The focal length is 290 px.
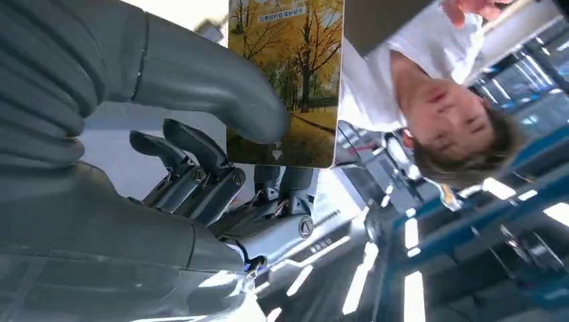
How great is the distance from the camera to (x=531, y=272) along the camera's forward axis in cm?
173.0

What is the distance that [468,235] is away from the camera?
3605 mm

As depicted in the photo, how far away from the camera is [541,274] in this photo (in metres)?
1.69

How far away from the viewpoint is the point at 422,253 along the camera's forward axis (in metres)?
3.90

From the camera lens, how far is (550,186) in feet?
10.39
